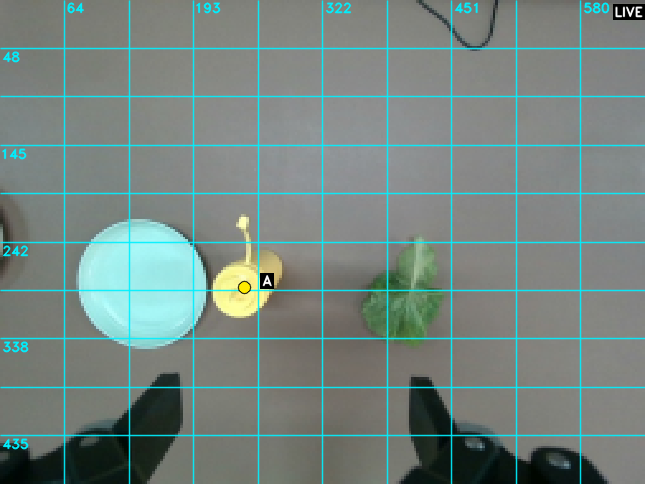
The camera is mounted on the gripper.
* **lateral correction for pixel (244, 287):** left
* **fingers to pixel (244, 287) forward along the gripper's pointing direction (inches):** 10.9
